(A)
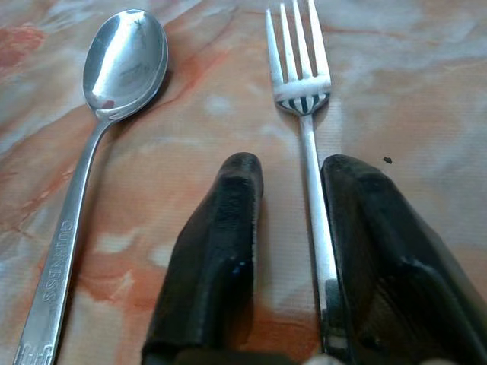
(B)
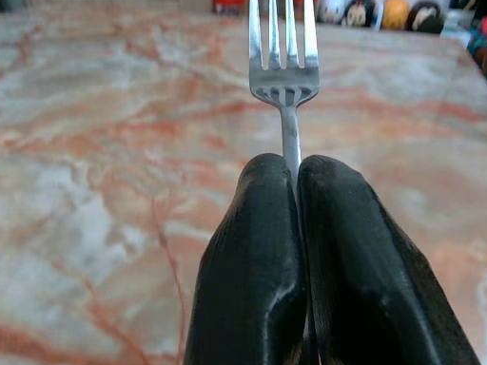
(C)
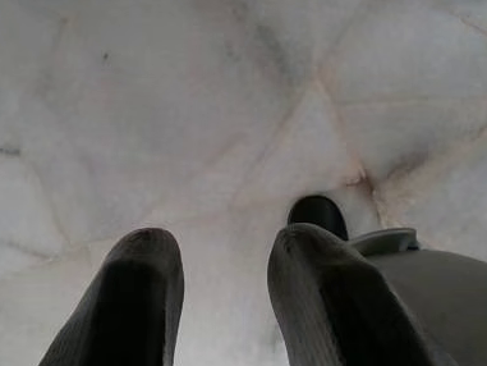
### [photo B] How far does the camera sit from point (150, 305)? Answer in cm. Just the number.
19.1

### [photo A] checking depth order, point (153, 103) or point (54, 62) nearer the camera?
point (153, 103)

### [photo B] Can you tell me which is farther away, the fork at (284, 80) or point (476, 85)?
point (476, 85)

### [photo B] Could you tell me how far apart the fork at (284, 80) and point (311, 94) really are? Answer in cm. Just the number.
1.0

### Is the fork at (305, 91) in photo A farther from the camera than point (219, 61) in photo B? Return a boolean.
False

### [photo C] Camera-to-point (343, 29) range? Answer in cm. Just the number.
65.6

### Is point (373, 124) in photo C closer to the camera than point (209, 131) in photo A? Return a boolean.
False

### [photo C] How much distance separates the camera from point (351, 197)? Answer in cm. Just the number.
64.7

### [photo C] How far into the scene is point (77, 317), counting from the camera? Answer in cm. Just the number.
6.7

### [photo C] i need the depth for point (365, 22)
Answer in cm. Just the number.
65.5

